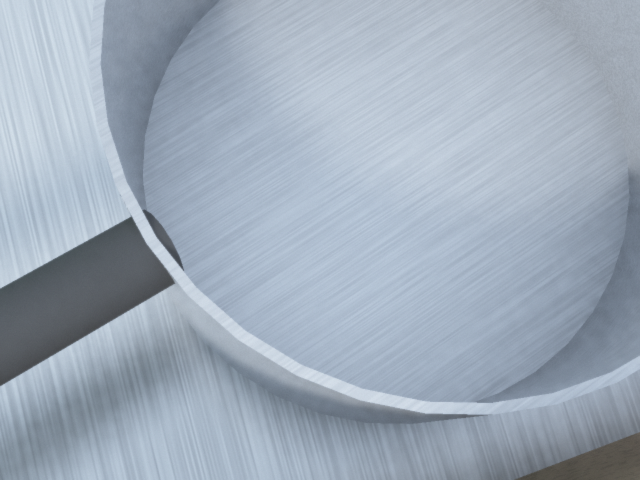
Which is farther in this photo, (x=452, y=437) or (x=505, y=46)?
(x=505, y=46)

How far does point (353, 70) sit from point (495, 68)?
0.06m

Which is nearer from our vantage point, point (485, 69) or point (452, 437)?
point (452, 437)

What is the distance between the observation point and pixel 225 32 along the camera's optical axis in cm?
40.3

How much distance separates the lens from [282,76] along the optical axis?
0.40 metres

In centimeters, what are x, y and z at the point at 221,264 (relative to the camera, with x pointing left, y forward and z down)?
(3.6, 38.3, 0.9)

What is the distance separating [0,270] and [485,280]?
0.589 ft

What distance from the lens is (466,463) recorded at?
0.38 m

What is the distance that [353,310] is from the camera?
384mm

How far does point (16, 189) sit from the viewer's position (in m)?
0.39

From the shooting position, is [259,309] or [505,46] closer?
[259,309]

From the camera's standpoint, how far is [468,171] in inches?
15.73

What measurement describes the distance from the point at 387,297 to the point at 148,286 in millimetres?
134

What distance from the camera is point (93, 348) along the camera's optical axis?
376mm

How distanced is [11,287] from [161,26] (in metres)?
0.14

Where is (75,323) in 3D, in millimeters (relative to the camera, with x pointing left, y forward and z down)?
(62, 263, 21)

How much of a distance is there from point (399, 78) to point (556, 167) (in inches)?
2.76

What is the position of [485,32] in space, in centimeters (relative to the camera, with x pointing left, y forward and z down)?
(-6.6, 41.3, -8.3)

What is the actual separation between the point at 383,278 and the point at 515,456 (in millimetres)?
81

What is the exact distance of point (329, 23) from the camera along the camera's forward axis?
0.41 m

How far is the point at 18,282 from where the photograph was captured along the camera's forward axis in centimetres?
26.3
